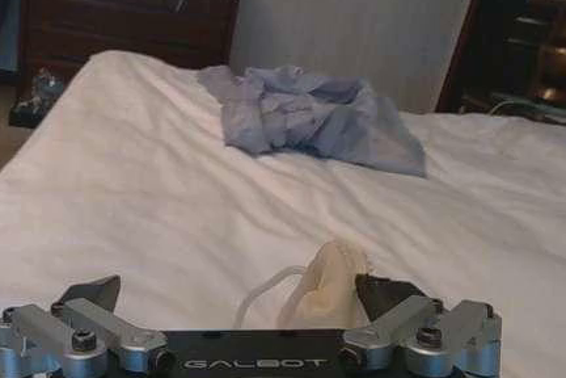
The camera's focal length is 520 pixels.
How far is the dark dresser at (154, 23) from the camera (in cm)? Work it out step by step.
Real size ≈ 114.8 cm
Opposite edges: (20, 20), (234, 25)
Size in the image = sqrt((234 - 20)^2 + (25 - 20)^2) = 214 px
Distance from the camera = focal length * real size / size in the image = 520 * 114.8 / 214 = 279.0 cm
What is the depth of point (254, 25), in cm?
335.9
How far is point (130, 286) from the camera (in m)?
0.46
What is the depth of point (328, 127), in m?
0.94
